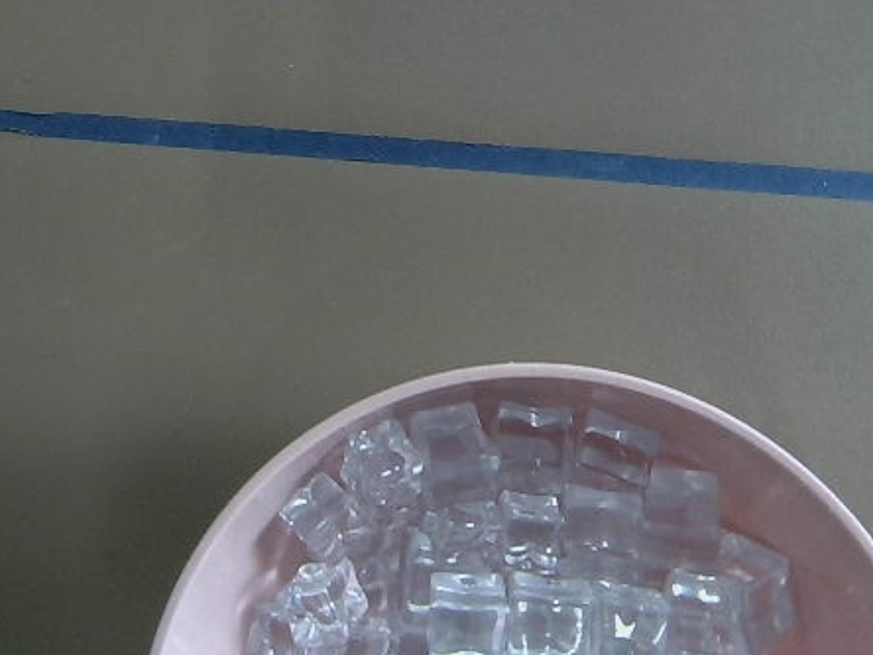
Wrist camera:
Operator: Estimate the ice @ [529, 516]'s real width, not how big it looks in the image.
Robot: About 17 millimetres.
